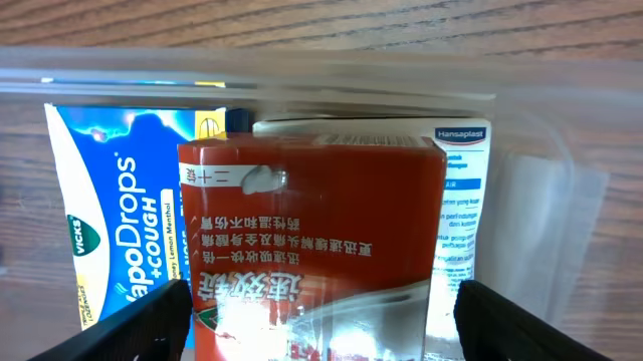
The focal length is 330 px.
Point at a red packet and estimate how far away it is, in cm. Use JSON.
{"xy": [311, 209], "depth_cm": 8.0}
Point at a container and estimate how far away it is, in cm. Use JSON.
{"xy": [559, 250], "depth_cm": 15.1}
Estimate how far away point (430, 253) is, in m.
0.081
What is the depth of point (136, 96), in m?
0.165
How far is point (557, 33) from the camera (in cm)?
13.3
